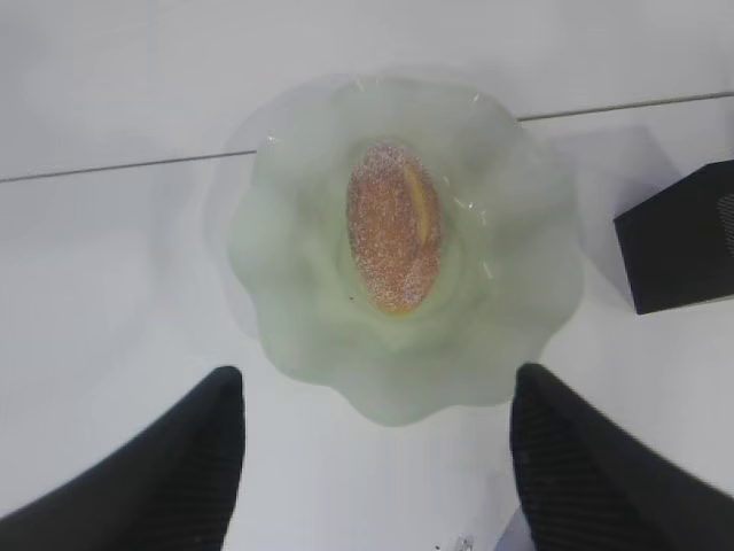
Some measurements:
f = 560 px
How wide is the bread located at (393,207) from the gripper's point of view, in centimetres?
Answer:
5.7 centimeters
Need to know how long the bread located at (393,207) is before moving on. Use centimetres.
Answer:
11.3 centimeters
